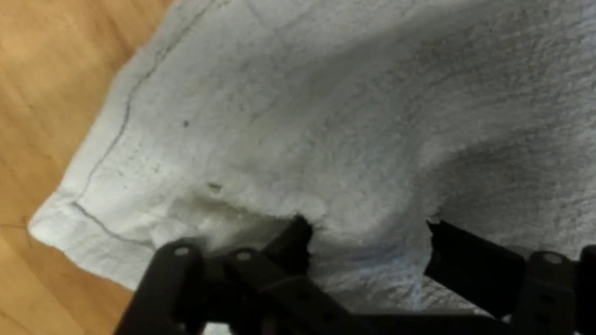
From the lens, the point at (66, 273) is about 16 centimetres away.
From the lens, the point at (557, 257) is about 12 centimetres away.
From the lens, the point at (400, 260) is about 15 centimetres away.
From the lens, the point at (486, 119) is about 14 centimetres away.
